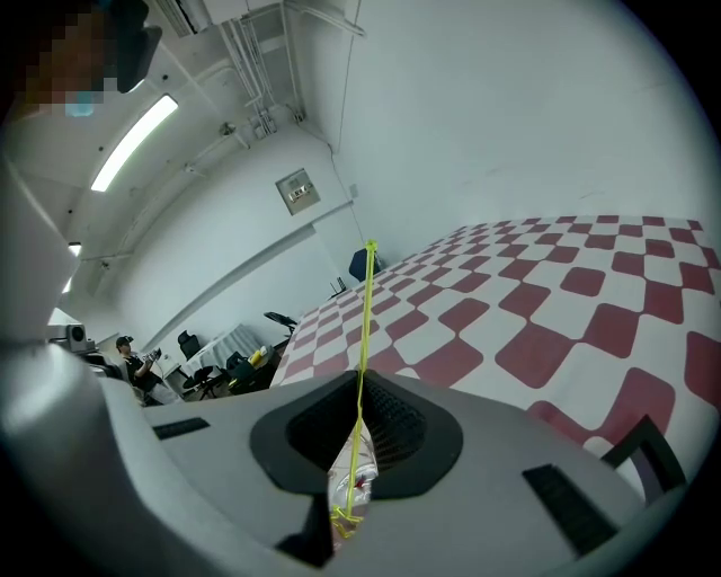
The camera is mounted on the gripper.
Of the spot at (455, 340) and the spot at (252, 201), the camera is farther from the spot at (252, 201).
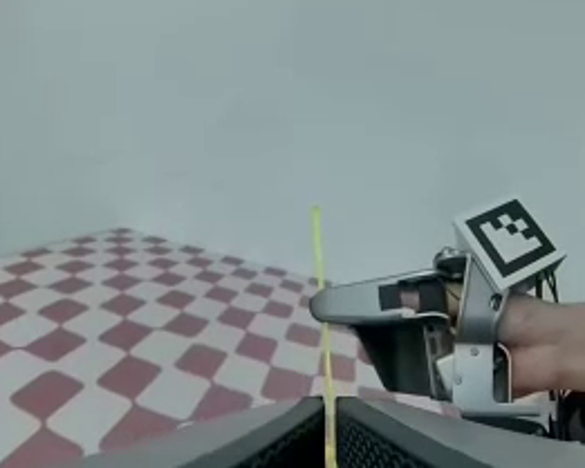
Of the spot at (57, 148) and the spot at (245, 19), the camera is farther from the spot at (57, 148).
